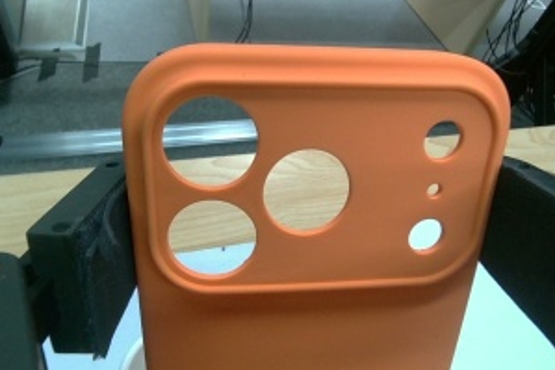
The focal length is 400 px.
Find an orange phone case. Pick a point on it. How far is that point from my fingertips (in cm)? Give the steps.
Where the fingertips would meet: pixel (302, 176), depth ≈ 11.2 cm
Orange phone case: pixel (335, 315), depth ≈ 9.0 cm
Ahead = object depth − fingertip depth = 9.0 − 11.2 = -2.2 cm
Right of the fingertips ≈ 0.5 cm
Down from the fingertips ≈ 3.1 cm
Distance = √(ahead² + right² + down²) = √((-2.2)² + 0.5² + 3.1²) = 3.8 cm
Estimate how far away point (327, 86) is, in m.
0.071
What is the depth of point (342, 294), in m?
0.089
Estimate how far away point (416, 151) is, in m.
0.077
